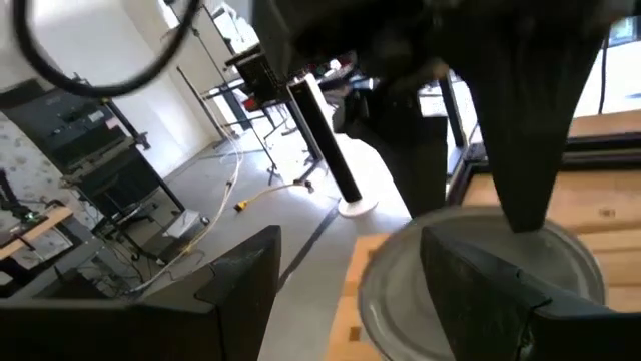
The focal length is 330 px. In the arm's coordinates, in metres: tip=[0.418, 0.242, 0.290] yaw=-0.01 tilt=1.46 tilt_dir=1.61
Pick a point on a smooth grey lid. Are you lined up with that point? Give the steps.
Smooth grey lid: pixel (402, 291)
Going straight down, the gripper lands at: (395, 321)
Error right in the image ≈ 0.006 m
Error up in the image ≈ 0.011 m
Image right, in the arm's axes = (cos(yaw), sin(yaw)) = (cos(-0.01), sin(-0.01)) = (1.000, -0.010)
Image up, in the arm's axes = (-sin(yaw), cos(yaw)) = (0.010, 1.000)
Move = error right × image right + error up × image up = 0.006 × (1.000, -0.010) + 0.011 × (0.010, 1.000) = (0.006, 0.011) m
Target = tip + move = (0.418, 0.242) + (0.006, 0.011) = (0.424, 0.253) m
Distance to move = √(0.006² + 0.011²) = 0.013 m
Lined up (within 0.02 m)? 0.013 < 0.02, so yes
